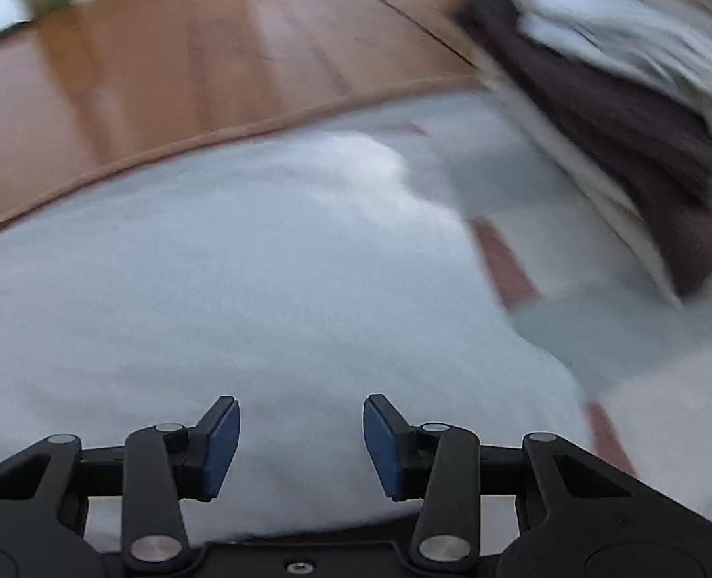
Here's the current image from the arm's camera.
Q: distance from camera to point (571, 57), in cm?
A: 24.0 cm
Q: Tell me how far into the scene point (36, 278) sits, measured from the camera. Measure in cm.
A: 29.9 cm
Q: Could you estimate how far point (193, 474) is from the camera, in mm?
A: 85 mm
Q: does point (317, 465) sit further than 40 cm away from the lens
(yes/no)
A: No
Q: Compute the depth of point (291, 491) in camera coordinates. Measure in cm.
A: 18.9 cm
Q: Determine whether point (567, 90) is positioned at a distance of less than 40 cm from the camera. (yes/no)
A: Yes
